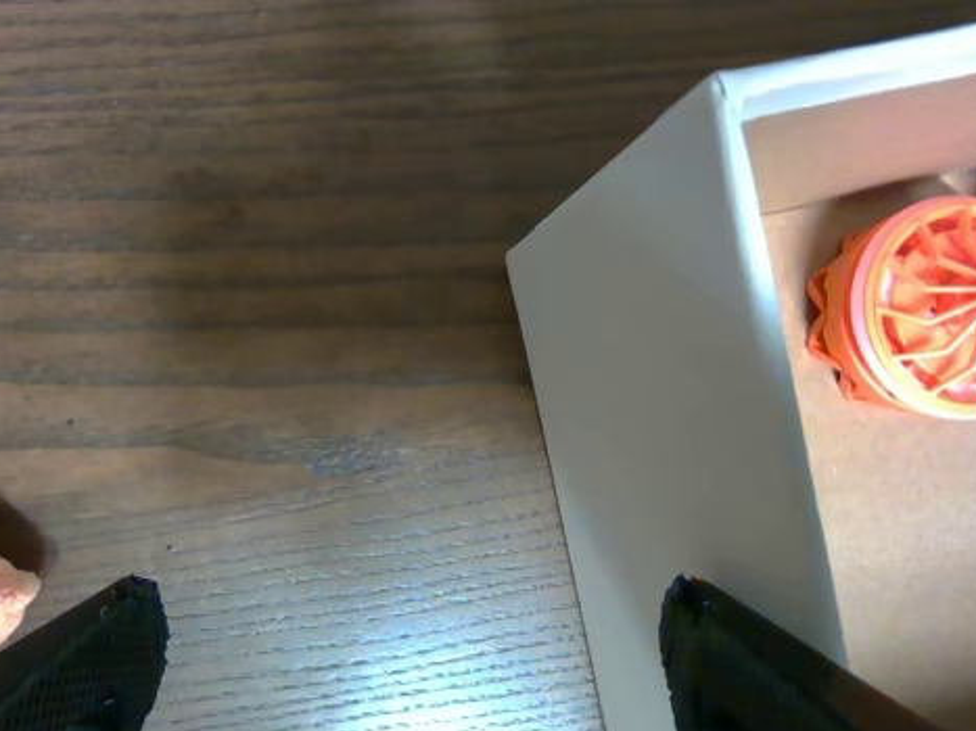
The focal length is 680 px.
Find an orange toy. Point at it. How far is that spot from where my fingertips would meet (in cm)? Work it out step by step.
Where the fingertips would meet: at (399, 616), depth: about 9.5 cm
Orange toy: at (941, 301), depth: about 15.5 cm
Forward = object depth - fingertip depth = 15.5 - 9.5 = 6.0 cm
Right of the fingertips: about 12.4 cm
Down from the fingertips: about -5.1 cm
Distance = sqrt(forward^2 + right^2 + down^2) = sqrt(6.0^2 + 12.4^2 + (-5.1)^2) = 14.7 cm
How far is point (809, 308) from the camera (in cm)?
17.2
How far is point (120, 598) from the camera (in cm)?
8.6
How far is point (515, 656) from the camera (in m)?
0.17
